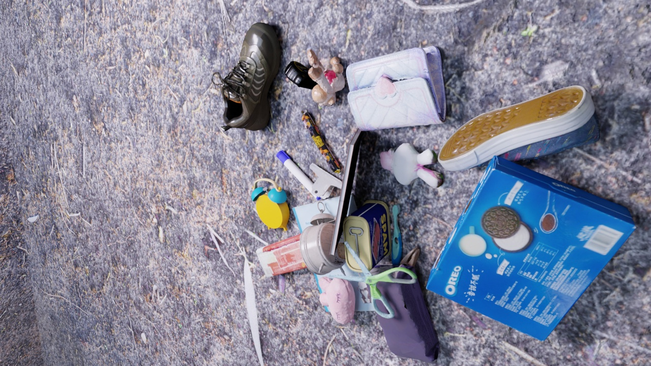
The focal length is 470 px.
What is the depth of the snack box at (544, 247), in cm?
68.9
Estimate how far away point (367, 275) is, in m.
0.833
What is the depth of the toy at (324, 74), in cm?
88.5
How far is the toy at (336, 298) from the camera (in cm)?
100.2
